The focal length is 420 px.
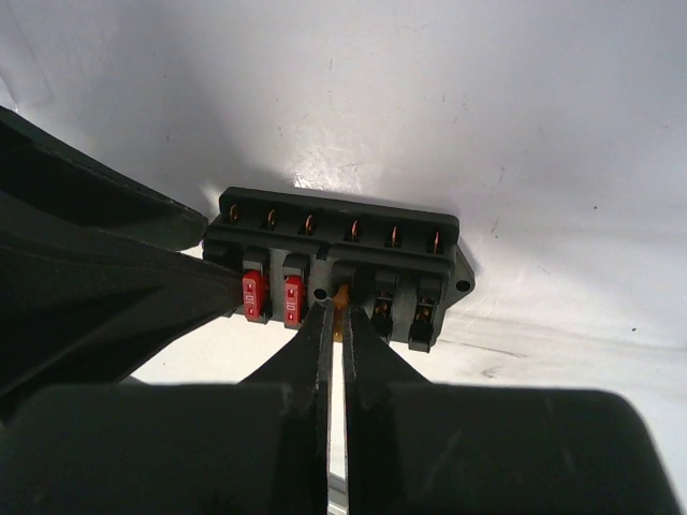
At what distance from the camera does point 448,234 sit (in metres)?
0.16

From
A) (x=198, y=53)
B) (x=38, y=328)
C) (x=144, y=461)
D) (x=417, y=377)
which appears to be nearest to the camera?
(x=144, y=461)

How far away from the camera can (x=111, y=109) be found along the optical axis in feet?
0.55

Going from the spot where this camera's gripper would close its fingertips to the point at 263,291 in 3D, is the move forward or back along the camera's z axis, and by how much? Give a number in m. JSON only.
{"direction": "forward", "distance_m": 0.020}

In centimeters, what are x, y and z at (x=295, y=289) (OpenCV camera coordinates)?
(-1.9, 1.1, 16.0)

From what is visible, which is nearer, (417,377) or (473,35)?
(417,377)

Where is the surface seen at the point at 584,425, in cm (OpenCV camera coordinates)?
(1.8, 1.3, 3.2)

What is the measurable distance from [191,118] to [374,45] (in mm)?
76

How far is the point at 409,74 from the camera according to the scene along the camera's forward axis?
0.14m

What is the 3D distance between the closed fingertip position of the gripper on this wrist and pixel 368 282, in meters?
0.02

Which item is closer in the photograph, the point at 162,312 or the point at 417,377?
the point at 417,377

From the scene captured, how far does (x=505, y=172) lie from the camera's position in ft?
0.49

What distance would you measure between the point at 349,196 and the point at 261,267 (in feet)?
0.14

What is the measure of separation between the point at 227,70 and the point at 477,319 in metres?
0.14

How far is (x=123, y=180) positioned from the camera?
0.16m

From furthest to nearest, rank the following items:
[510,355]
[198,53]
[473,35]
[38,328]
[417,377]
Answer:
[510,355]
[198,53]
[473,35]
[38,328]
[417,377]

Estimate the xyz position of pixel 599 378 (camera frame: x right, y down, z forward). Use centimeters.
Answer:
(11.4, 5.3, 18.8)

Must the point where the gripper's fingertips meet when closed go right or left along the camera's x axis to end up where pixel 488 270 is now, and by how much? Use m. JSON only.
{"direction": "right", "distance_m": 0.064}

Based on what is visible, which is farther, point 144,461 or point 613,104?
point 613,104

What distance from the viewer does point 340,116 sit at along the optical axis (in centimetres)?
15.1

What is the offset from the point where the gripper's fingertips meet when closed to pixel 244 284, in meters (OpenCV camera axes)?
(-0.034, -0.008, 0.015)

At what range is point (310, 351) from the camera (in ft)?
0.31

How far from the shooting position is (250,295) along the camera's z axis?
16.6 cm

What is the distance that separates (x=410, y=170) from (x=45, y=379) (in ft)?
0.43

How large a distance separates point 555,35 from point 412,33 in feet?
0.14

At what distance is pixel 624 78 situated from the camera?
0.13m
